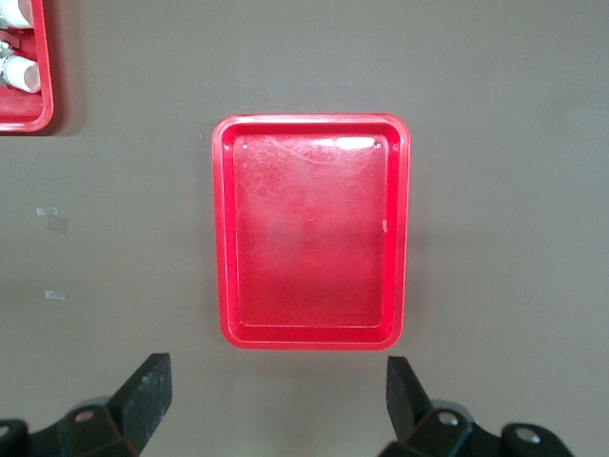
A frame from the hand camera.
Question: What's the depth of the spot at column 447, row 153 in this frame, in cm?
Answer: 51 centimetres

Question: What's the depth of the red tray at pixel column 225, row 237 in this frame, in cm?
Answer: 52 centimetres

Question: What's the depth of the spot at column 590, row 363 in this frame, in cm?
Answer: 56 centimetres

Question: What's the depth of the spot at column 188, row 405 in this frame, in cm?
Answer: 60 centimetres

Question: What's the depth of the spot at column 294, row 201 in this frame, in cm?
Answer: 53 centimetres

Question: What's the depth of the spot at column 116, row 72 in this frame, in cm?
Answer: 51 centimetres

